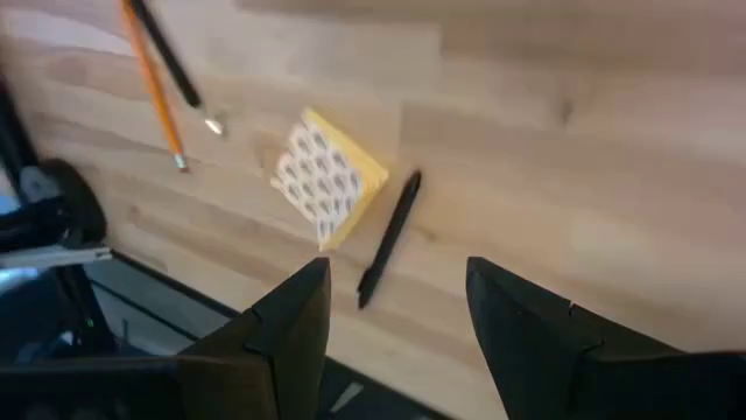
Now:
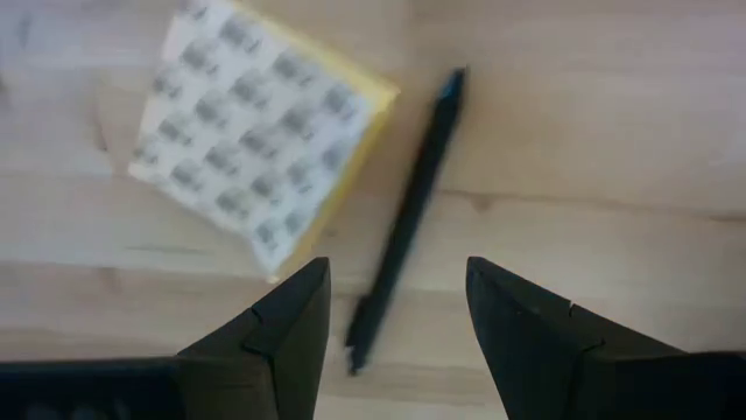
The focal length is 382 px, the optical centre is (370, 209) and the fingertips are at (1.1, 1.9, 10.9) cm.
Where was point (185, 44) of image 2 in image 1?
[299, 137]
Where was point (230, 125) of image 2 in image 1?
[313, 174]
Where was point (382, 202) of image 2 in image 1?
[379, 226]
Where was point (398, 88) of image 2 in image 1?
[387, 174]
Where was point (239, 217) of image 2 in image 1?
[313, 215]
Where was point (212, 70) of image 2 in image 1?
[308, 150]
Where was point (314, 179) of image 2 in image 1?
[342, 209]
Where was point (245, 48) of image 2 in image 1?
[323, 146]
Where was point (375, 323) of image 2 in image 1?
[373, 284]
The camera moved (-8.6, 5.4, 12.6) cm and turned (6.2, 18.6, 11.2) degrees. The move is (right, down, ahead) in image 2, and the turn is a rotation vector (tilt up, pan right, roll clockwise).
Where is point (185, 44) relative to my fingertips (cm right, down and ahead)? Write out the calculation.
Same point in image 1: (299, 137)
Lens distortion: small
With the camera's turn undone = (299, 137) rotated by (-6.2, -18.6, -11.2) degrees = (149, 203)
Parallax in y = 203 - 44 = 159 px
Pixels from centre = 203 - 209 = -6 px
Depth = (focal length × move down - pixels from centre × move ahead) / parallax = (382 × 5.4 - (-6) × 12.6) / 159 = (2062.8 - (-75.6)) / 159 = 2138.4 / 159 = 13.4 cm
Right of the camera = (x - centre x) × depth / focal length = (185 - 370) × 13.4 / 382 = -6.5 cm
Down from the camera = (y - centre y) × depth / focal length = (44 - 209) × 13.4 / 382 = -5.8 cm
Offset = (right, down, depth) - fingertips = (-6.5, -5.8, 13.4) - (1.1, 1.9, 10.9) = (-7.6, -7.7, 2.5) cm
Would the fingertips close on that exact spot? no
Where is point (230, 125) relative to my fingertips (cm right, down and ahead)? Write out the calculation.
Same point in image 1: (313, 174)
Lens distortion: small
With the camera's turn undone = (313, 174) rotated by (-6.2, -18.6, -11.2) degrees = (173, 240)
Parallax in y = 240 - 125 = 115 px
Pixels from centre = 240 - 209 = 31 px
Depth = (focal length × move down - pixels from centre × move ahead) / parallax = (382 × 5.4 - 31 × 12.6) / 115 = (2062.8 - 390.6) / 115 = 1672.2 / 115 = 14.5 cm
Right of the camera = (x - centre x) × depth / focal length = (230 - 370) × 14.5 / 382 = -5.3 cm
Down from the camera = (y - centre y) × depth / focal length = (125 - 209) × 14.5 / 382 = -3.2 cm
Offset = (right, down, depth) - fingertips = (-5.3, -3.2, 14.5) - (1.1, 1.9, 10.9) = (-6.4, -5.1, 3.6) cm
Would the fingertips close on that exact spot? no
